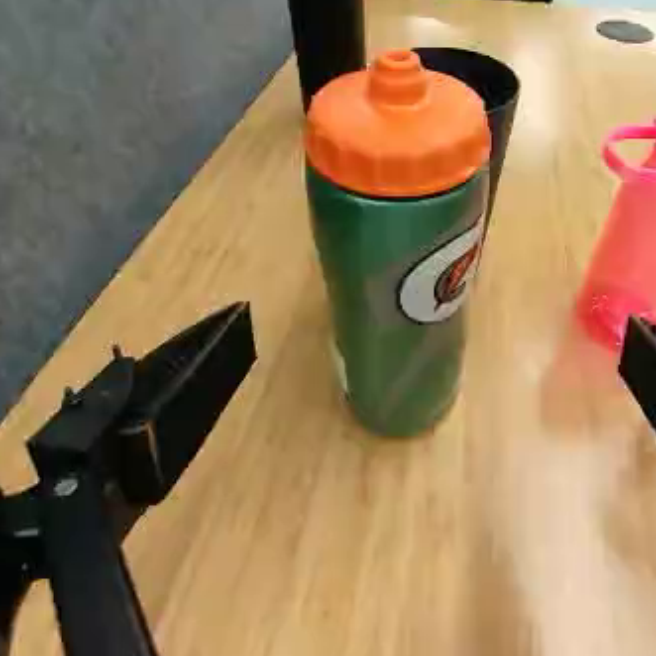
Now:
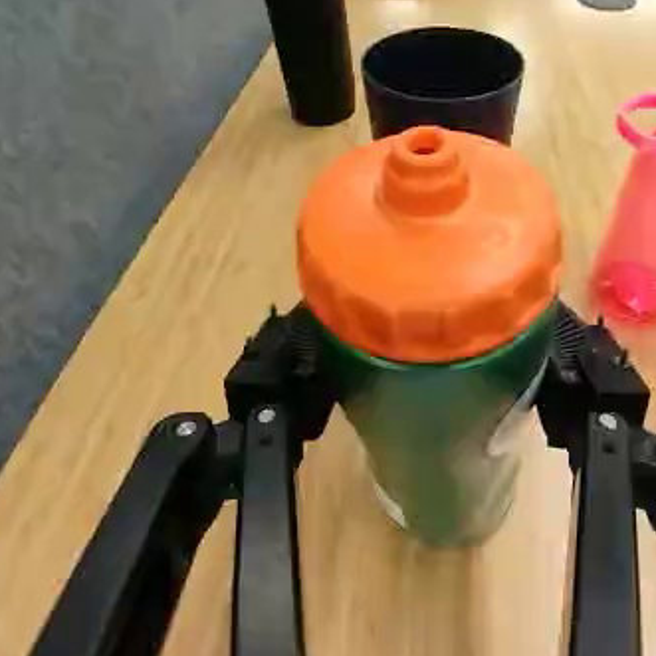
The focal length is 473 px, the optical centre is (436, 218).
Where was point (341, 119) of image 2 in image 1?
hidden
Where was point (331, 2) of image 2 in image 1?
[351, 12]
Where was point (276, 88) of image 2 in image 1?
[292, 94]
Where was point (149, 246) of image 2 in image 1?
[156, 233]
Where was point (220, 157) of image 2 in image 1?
[233, 154]
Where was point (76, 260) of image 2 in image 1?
[85, 240]
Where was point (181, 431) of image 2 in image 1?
moved
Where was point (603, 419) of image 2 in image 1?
moved
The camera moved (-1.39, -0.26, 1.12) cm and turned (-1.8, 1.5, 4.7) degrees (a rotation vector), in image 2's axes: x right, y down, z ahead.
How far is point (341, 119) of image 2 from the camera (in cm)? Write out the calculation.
In image 1: hidden, so can't triangulate
Depth ≈ 51.8 cm
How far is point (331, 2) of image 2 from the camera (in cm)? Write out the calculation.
In image 1: (351, 12)
Lens distortion: small
Without the rotation = (351, 12) rotated by (1.8, -1.5, -4.7) degrees = (319, 1)
Shift in x = 319 - 331 = -12 px
Pixels from centre = 319 - 436 = -117 px
Depth = (focal length × move right - pixels from centre × move ahead) / shift = (473 × (-1.39) - (-117) × 1.12) / (-12) = (-657.47 - (-131.04)) / (-12) = -526.43 / (-12) = 43.9 cm
